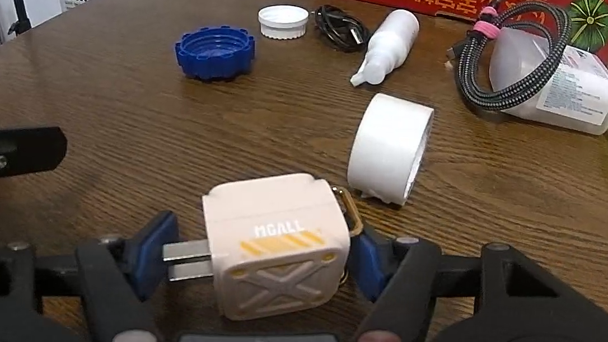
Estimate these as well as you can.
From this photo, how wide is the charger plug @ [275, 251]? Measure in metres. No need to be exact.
0.05 metres
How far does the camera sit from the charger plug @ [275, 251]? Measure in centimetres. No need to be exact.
11 centimetres
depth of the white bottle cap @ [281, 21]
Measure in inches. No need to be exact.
13 inches
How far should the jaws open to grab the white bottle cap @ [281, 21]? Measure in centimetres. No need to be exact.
4 centimetres
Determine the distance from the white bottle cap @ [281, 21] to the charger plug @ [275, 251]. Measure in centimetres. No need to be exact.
25 centimetres
